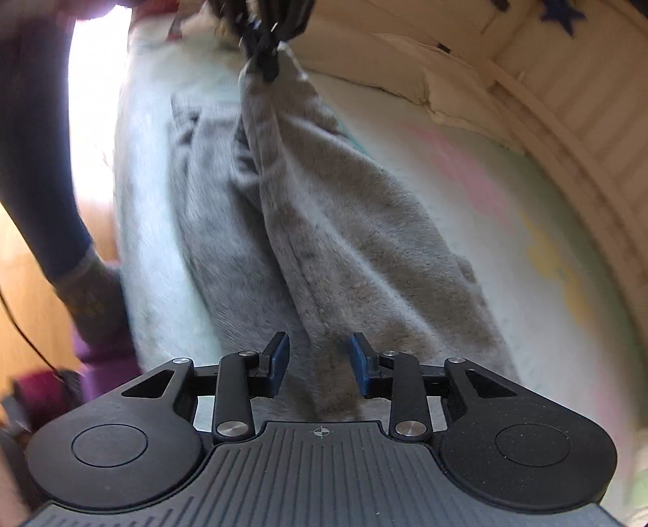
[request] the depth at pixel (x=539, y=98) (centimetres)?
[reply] 83.8 cm
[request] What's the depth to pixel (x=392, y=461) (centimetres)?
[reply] 4.8 cm
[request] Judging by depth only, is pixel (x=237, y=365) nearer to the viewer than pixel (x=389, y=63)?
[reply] yep
